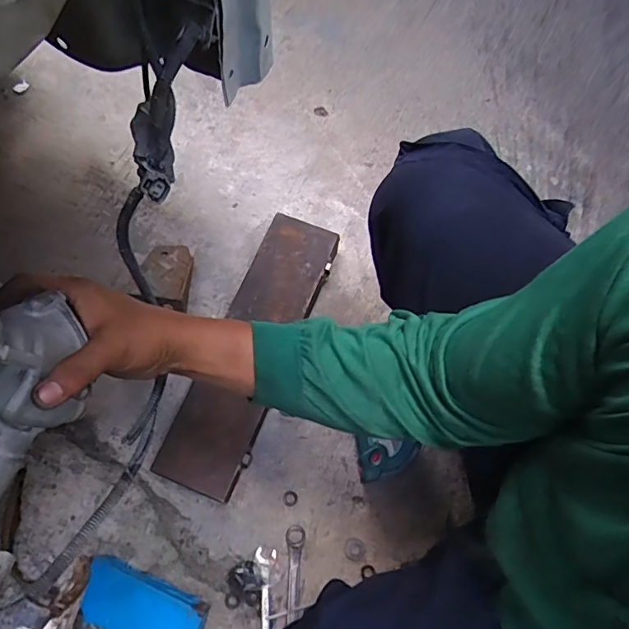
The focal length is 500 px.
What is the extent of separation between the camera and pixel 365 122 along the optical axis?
3.258 ft

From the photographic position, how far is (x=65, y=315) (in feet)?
1.155

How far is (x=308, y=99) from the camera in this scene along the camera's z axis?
101.1cm

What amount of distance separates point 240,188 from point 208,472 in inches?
19.64

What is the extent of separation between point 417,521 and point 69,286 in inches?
21.79

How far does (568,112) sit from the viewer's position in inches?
39.94

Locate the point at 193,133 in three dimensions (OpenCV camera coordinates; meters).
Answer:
(-0.236, -0.351, 0.954)

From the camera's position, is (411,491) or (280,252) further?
(280,252)

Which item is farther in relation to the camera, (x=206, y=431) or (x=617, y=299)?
(x=206, y=431)

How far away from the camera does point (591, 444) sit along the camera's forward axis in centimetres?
27.1

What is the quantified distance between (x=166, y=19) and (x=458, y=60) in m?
0.859

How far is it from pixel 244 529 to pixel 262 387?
0.357 m

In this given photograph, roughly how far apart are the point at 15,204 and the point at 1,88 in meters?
0.299

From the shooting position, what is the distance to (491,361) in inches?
12.89

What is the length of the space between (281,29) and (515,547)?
1106mm

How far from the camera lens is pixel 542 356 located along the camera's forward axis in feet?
0.977

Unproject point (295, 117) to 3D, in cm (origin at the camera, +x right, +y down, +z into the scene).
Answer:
(-3.8, -39.4, 98.5)

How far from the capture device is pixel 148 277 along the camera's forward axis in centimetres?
80.9

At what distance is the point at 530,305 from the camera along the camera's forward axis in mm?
308

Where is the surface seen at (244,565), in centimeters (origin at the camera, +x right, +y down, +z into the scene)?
(-9.2, 32.4, 65.9)

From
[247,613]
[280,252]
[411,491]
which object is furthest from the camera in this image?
[280,252]

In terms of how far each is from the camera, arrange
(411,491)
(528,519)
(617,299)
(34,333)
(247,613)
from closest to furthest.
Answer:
1. (617,299)
2. (34,333)
3. (528,519)
4. (247,613)
5. (411,491)
